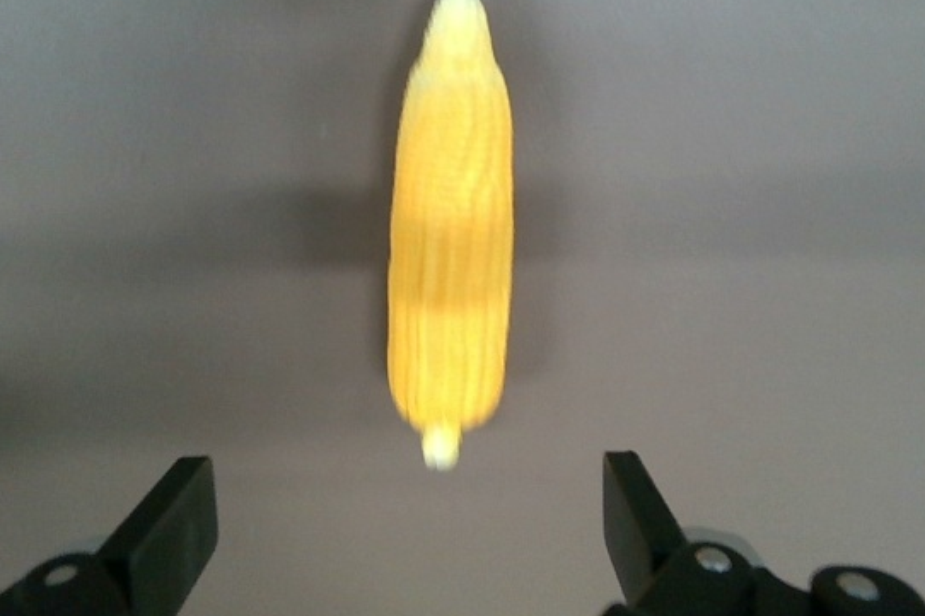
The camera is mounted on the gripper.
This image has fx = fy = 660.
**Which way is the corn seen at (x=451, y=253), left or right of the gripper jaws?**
Right

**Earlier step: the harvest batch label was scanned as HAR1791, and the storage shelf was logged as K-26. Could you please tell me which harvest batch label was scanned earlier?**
The harvest batch label scanned earlier was HAR1791.

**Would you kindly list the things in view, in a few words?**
Yellow corn cob, grey surface, black gripper fingers

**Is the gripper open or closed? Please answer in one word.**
Open

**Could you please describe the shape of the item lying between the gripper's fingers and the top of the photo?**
It is long and roughly cylindrical, narrowing at both ends.

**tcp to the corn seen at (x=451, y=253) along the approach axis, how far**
~9.0 centimetres

